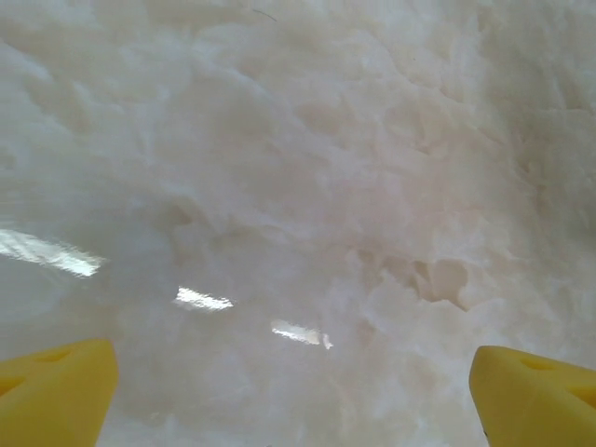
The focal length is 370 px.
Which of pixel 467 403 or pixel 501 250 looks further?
pixel 501 250

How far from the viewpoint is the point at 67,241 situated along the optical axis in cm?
14.2

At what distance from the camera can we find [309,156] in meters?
0.186

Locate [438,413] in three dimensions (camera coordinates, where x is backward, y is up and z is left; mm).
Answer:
(-196, -101, -79)

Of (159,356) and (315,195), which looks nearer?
(159,356)

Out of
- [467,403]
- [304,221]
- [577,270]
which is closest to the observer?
[304,221]

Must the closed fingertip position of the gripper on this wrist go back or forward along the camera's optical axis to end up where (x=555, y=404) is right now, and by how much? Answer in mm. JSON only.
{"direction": "back", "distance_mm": 29}

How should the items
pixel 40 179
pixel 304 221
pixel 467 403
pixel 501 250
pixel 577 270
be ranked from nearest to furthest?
pixel 40 179
pixel 304 221
pixel 467 403
pixel 501 250
pixel 577 270

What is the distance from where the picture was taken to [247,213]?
0.170m

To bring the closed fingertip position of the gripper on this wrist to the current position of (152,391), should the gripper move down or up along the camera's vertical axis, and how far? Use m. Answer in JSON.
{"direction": "down", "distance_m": 0.032}

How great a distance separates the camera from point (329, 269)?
0.598ft

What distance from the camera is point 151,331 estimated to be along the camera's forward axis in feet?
0.490

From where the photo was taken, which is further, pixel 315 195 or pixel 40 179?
pixel 315 195

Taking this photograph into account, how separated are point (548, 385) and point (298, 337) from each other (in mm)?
115

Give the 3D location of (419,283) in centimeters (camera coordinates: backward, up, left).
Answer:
(-20.2, -3.1, -7.0)

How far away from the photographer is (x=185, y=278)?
0.157 m

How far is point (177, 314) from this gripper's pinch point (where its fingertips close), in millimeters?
77

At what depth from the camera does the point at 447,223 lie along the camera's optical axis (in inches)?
8.44

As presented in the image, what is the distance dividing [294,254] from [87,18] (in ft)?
0.450

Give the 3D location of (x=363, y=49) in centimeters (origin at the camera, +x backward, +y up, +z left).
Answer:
(-20.7, 10.0, -4.1)

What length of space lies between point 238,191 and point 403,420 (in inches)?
5.66

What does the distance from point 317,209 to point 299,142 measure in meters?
0.035

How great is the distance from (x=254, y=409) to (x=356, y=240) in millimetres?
93

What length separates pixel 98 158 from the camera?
150 mm

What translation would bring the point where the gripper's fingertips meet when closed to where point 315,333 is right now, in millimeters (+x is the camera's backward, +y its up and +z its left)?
(-82, -17, -10)

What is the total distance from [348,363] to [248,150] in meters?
0.115

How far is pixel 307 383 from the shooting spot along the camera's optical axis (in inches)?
6.74
